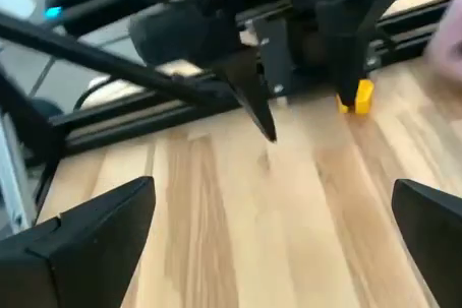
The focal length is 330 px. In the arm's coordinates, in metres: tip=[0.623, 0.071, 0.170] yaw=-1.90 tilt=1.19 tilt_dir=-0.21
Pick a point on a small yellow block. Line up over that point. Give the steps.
Small yellow block: pixel (364, 109)
Spot straight below the gripper: below the image
Offset right in the image ≈ 0.071 m
Offset up in the image ≈ 0.202 m
Image right, in the arm's axes = (cos(yaw), sin(yaw)) = (cos(-1.90), sin(-1.90)) = (-0.323, -0.946)
Image up, in the arm's axes = (-sin(yaw), cos(yaw)) = (0.946, -0.323)
Move = offset right · image right + offset up · image up = 0.071 · (-0.323, -0.946) + 0.202 · (0.946, -0.323) = (0.168, -0.132) m
Target = tip + move = (0.623, 0.071) + (0.168, -0.132) = (0.791, -0.061) m
Length of the move = √(0.168² + (-0.132)²) = 0.214 m
Lined up before the move (within 0.02 m)? 0.214 ≥ 0.02, so no
